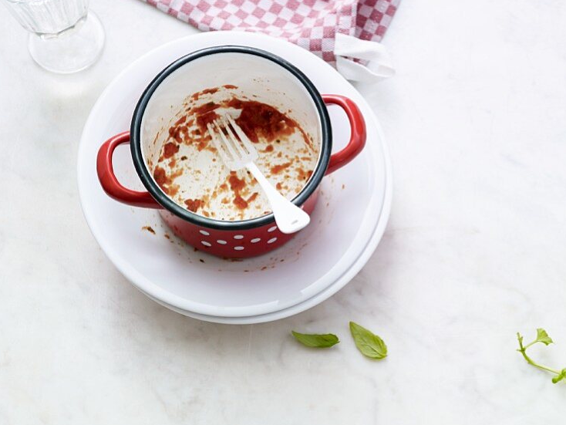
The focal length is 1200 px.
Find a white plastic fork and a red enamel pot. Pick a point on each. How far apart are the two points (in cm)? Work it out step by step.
White plastic fork: pixel (248, 161), depth ≈ 78.9 cm
Red enamel pot: pixel (254, 84), depth ≈ 77.8 cm
Offset in the image plane ≈ 5.0 cm
Depth offset = 78.9 - 77.8 = 1.1 cm
Straight-line distance = √(offset in the image plane² + depth offset²) = √(5.0² + 1.1²) = 5.1 cm
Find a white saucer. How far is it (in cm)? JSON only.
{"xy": [256, 275], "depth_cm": 76.2}
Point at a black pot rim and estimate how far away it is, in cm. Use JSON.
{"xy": [207, 220], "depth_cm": 70.4}
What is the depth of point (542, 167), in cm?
86.3
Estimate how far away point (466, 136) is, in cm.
86.5
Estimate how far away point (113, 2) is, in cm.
87.4
